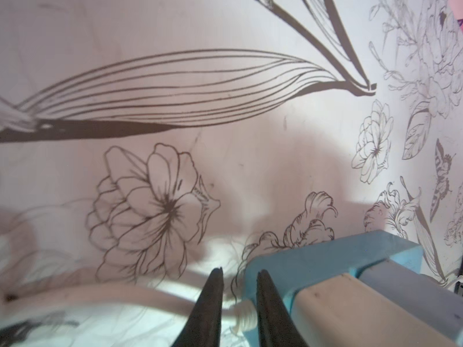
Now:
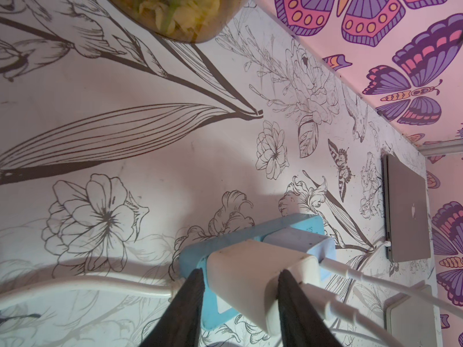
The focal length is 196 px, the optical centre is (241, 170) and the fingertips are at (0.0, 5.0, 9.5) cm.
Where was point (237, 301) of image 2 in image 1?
out of view
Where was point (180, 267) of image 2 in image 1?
[244, 282]
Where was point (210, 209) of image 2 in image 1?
[290, 213]
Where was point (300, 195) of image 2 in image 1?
[389, 208]
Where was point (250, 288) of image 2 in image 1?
out of view
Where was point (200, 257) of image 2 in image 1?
[285, 289]
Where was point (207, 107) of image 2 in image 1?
[313, 67]
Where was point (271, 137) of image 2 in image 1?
[378, 125]
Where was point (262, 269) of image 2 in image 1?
out of view
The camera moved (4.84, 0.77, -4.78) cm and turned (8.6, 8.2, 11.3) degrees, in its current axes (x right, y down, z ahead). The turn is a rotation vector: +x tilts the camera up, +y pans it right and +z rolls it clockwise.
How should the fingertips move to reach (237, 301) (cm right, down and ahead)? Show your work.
Same point in image 1: out of view, so can't triangulate
Depth by eye ≈ 10.7 cm
Right of the camera ≈ -0.2 cm
Down from the camera ≈ 6.7 cm
Offset = (right, down, depth) − fingertips = (-0.2, 6.7, 10.7) − (0.0, 5.0, 9.5) = (-0.2, 1.7, 1.2) cm
Between the fingers? no
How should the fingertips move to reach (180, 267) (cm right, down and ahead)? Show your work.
Same point in image 1: (244, 282)
Lens distortion: small
With the camera's turn undone = (244, 282) rotated by (-8.6, -8.2, -11.3) degrees = (242, 325)
Parallax in x = 242 − 180 = 62 px
Pixels from centre = 242 − 241 = 1 px
Depth = (focal length × move right − pixels from centre × move ahead) / parallax = (196 × 4.84 − 1 × (-4.78)) / 62 = (948.64 − (-4.78)) / 62 = 953.42 / 62 = 15.4 cm
Right of the camera ≈ -4.8 cm
Down from the camera ≈ 7.2 cm
Offset = (right, down, depth) − fingertips = (-4.8, 7.2, 15.4) − (0.0, 5.0, 9.5) = (-4.8, 2.2, 5.9) cm
Between the fingers? no
